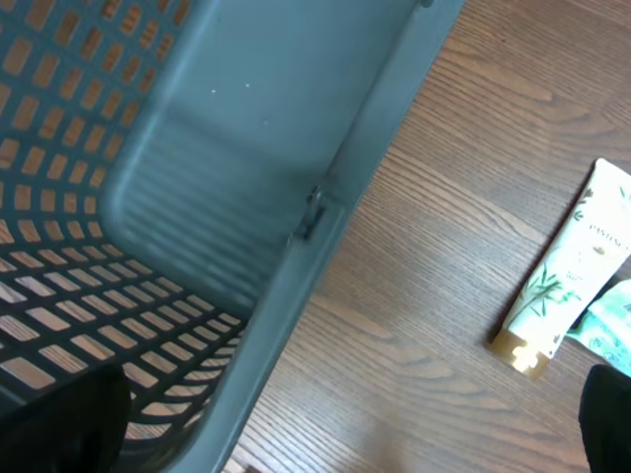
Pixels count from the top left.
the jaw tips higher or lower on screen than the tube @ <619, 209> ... lower
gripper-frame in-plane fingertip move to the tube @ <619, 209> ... 0.249 m to the right; 0.076 m down
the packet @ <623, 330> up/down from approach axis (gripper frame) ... 0.168 m down
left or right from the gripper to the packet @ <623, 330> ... right
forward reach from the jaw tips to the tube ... 0.292 m
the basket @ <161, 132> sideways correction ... 0.206 m to the left
